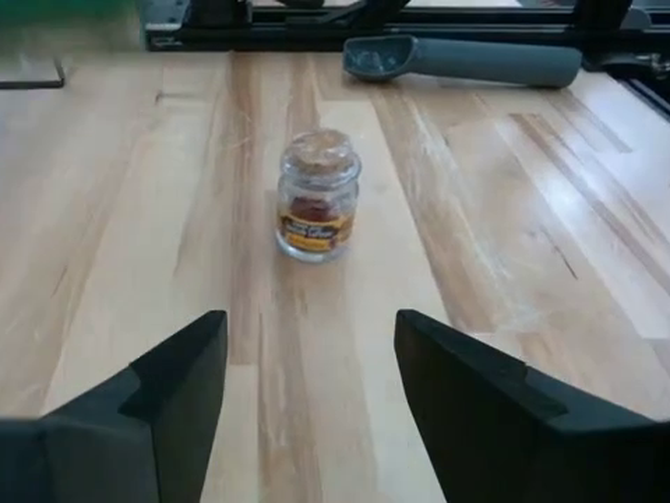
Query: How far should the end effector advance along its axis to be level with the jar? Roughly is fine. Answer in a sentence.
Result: The jar lies ahead of the gripper tips, along the gripper axis, by 11 cm.
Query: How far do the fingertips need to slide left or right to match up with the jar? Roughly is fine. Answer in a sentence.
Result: Seen from the wrist camera, the jar is offset from the fingertips by 1 cm to the right.
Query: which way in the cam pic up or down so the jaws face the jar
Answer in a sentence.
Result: For pointing at the jar, the required shift in the wrist image is up.
